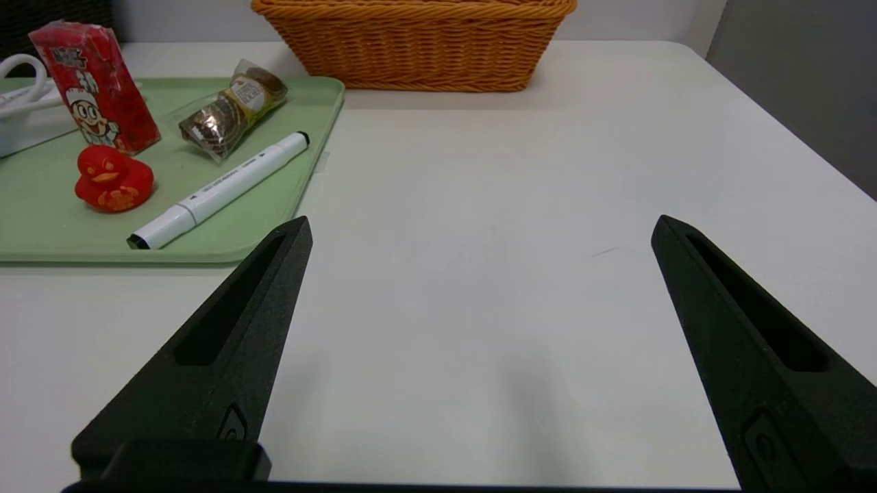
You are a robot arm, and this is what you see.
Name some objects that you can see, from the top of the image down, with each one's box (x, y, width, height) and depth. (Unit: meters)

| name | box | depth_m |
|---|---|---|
| brown wicker basket | [252, 0, 324, 92] | 0.405 |
| red drink carton | [29, 21, 131, 134] | 0.310 |
| brown snack package | [178, 60, 110, 102] | 0.340 |
| green tray | [0, 77, 344, 186] | 0.291 |
| white marker | [127, 131, 183, 118] | 0.276 |
| red rubber duck | [75, 145, 78, 67] | 0.282 |

